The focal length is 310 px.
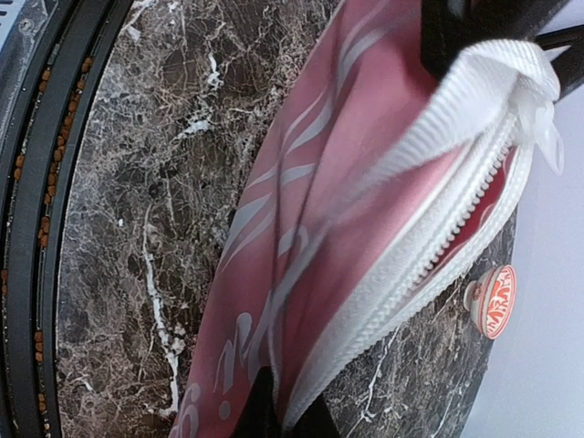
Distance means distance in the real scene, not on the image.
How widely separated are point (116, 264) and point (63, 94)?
129 mm

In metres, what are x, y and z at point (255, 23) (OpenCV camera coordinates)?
(-0.025, -0.174, 0.239)

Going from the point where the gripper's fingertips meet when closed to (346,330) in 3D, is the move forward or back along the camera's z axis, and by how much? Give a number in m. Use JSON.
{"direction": "back", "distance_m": 0.034}

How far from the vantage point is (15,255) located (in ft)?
0.529

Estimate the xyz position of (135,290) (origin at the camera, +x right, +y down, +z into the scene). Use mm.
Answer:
(-108, 51, 206)

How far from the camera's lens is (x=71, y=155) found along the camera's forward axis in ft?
0.590

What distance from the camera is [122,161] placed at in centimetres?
19.8

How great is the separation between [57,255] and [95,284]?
35 mm

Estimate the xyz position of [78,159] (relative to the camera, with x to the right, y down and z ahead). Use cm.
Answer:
(-14.2, -4.2, 18.2)

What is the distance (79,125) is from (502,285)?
1.893ft

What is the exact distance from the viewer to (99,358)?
19.2cm

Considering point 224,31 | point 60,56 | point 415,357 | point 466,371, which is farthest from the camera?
point 466,371

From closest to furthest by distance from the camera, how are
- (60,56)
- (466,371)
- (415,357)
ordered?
(60,56) < (415,357) < (466,371)

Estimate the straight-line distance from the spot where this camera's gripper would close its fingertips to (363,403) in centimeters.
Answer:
30.4

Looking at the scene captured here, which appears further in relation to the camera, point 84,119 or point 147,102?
point 147,102

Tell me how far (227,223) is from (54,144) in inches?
5.69

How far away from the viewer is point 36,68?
15.8 centimetres

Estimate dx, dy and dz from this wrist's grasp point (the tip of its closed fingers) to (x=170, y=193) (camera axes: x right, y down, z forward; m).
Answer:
(-0.083, -0.071, 0.122)

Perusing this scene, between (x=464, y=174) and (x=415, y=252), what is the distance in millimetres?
19

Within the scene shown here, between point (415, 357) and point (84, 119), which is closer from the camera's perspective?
point (84, 119)

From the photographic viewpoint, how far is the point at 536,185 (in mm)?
510

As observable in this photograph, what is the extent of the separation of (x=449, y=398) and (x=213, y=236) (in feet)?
1.648

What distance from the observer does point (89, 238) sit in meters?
0.189

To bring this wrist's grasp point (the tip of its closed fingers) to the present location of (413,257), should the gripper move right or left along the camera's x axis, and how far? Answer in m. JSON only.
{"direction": "right", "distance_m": 0.025}

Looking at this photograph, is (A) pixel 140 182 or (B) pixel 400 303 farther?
(A) pixel 140 182

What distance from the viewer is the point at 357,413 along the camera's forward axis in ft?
1.056

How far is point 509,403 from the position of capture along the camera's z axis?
0.458 metres
